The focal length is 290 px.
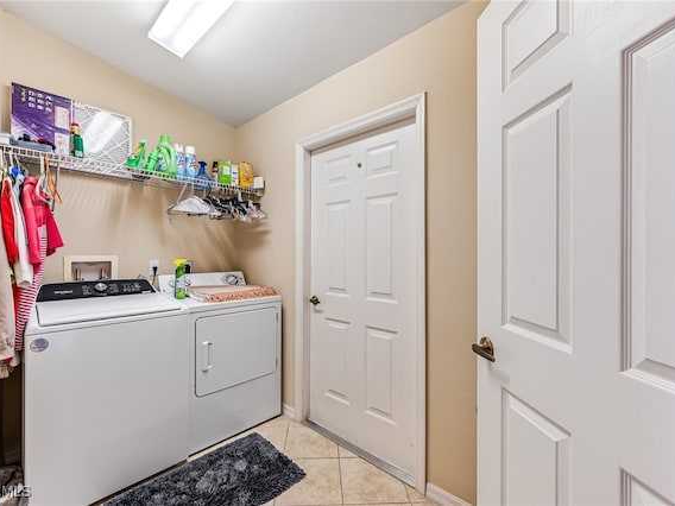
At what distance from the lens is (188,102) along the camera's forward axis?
2.38 meters

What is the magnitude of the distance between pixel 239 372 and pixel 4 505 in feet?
3.69

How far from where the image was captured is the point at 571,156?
2.31 feet

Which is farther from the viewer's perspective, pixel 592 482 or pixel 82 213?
pixel 82 213

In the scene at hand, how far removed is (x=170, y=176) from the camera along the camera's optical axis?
202 centimetres

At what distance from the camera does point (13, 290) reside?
134 centimetres

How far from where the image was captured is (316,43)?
1.72 meters

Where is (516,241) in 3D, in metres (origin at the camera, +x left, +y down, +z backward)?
(-0.52, -0.03, -0.87)

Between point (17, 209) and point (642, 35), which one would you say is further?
point (17, 209)

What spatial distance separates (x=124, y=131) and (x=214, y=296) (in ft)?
4.40

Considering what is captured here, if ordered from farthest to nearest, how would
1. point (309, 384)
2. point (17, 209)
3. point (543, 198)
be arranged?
point (309, 384) > point (17, 209) > point (543, 198)

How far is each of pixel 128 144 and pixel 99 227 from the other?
0.63m

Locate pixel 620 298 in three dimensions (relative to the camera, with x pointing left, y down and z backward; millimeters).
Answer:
(-550, 89, -590)

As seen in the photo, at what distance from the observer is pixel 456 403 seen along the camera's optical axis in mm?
1465

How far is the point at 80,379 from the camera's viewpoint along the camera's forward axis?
1.38 meters

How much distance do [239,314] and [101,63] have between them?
1972 millimetres

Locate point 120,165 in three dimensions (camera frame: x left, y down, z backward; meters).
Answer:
(1.37, -0.55, -1.82)

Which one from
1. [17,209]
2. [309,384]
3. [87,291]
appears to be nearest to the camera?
[17,209]

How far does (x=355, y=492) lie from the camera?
1.56m

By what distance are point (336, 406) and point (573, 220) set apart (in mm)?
1859

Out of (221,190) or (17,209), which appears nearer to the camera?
(17,209)

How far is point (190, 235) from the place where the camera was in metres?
2.44

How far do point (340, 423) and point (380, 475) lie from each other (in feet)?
1.38
